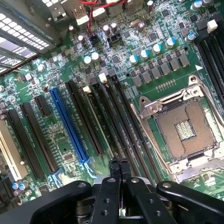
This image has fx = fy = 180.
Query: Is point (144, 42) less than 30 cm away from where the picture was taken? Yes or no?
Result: Yes.
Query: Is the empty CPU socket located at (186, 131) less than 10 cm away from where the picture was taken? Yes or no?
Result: No.
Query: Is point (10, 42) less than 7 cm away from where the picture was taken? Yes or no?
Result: No.
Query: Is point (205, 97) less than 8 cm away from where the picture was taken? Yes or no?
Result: No.
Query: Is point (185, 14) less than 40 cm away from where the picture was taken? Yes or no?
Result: Yes.
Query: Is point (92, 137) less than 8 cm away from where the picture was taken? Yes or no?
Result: No.
